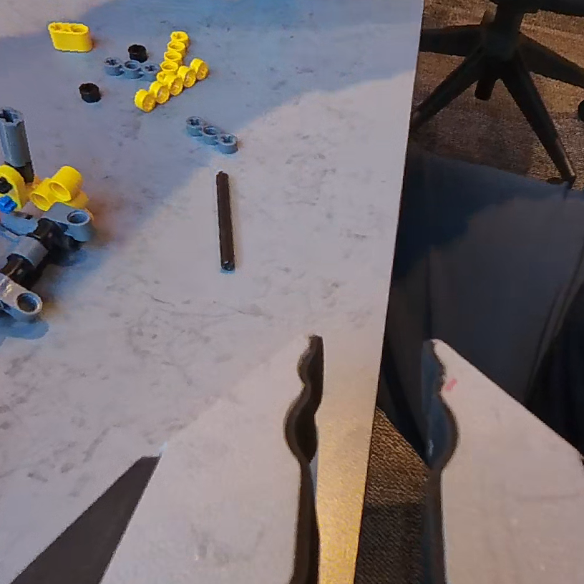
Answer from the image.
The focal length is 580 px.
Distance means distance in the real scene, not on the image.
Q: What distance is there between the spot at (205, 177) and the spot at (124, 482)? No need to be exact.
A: 17 cm
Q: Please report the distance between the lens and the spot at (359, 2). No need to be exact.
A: 34 cm
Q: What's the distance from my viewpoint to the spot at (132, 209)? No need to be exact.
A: 23 cm
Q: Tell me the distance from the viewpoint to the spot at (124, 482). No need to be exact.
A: 9 cm
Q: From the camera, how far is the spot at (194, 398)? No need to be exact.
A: 18 cm
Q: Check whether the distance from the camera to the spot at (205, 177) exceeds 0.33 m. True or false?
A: False
